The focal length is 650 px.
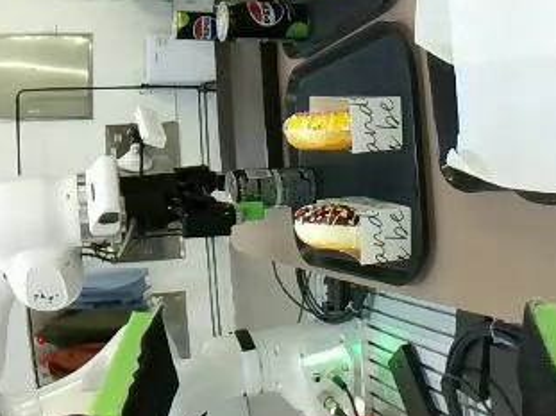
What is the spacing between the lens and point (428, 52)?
1.794 feet

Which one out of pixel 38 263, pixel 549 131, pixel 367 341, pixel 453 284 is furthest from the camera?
pixel 367 341

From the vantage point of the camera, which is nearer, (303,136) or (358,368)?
(303,136)

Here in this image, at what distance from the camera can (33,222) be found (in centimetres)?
71.7

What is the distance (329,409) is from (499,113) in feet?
2.536

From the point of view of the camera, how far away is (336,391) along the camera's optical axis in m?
1.092

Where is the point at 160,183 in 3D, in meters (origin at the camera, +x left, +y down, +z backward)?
(0.141, -0.028, -0.765)

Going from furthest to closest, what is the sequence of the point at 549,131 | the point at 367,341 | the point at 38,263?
the point at 367,341, the point at 38,263, the point at 549,131

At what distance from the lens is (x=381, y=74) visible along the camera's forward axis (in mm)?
644

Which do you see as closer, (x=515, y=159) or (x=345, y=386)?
(x=515, y=159)

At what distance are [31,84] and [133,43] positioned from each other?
68.5cm

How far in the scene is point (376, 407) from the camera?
1066 millimetres

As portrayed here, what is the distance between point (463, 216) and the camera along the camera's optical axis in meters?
0.538

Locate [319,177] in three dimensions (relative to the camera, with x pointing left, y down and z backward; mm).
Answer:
(-52, -38, -822)

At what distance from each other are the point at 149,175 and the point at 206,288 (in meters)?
3.501

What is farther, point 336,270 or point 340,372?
point 340,372

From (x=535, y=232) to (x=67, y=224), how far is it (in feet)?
1.685

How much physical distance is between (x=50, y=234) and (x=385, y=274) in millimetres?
382

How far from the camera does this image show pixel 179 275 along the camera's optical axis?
4133 mm

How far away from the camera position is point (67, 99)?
376.9 centimetres

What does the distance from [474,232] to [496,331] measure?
25.6cm

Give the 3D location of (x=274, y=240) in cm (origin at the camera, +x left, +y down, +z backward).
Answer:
(0.6, 5.2, -103.1)

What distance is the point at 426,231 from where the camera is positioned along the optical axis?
59.0 cm
